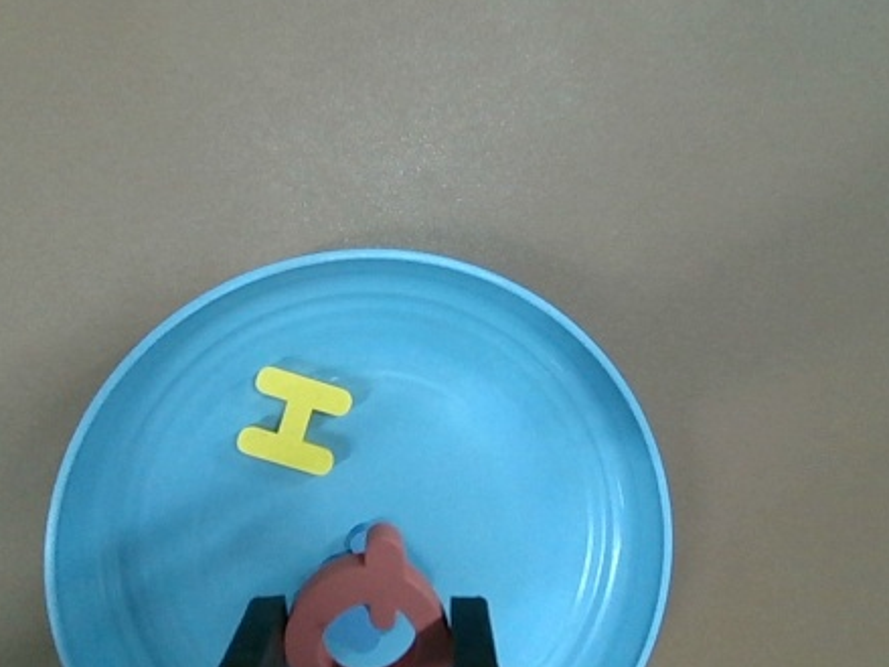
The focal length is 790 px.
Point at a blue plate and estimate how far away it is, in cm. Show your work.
Pixel: (493, 436)
Edge pixels: (55, 493), (665, 483)
Size in the image = √((665 − 55)² + (493 − 483)²) = 610 px
Physical size ≈ 18.9 cm
Distance = focal length × physical size / size in the image = 790 × 18.9 / 610 = 24.5 cm
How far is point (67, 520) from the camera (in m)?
0.236
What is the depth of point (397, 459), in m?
0.265
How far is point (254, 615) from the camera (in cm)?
14.9
